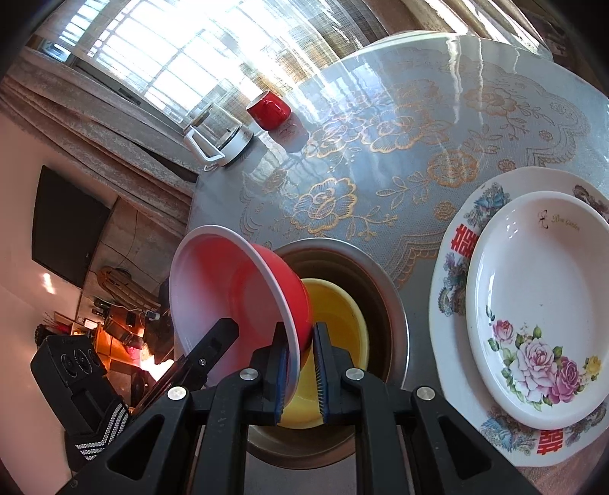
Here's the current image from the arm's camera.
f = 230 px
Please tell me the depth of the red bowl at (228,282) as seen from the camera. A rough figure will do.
Approximately 0.17m.
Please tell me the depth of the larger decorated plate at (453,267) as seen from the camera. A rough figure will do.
Approximately 0.12m.
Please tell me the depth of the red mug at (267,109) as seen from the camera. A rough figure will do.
Approximately 0.45m.
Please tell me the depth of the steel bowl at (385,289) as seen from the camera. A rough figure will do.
Approximately 0.13m.
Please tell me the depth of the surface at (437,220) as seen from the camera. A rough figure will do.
Approximately 0.18m.
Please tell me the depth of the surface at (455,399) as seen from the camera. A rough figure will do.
Approximately 0.09m.
